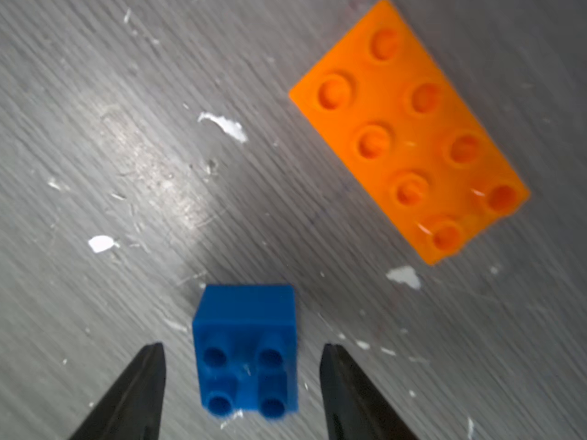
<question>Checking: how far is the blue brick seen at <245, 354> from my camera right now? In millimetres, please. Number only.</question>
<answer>91</answer>
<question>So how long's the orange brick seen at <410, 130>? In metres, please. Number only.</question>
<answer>0.059</answer>
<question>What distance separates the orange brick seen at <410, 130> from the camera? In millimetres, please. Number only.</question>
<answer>78</answer>
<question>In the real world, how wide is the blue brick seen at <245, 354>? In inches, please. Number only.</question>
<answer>1.2</answer>
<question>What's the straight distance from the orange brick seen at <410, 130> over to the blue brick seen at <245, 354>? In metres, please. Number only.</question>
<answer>0.074</answer>
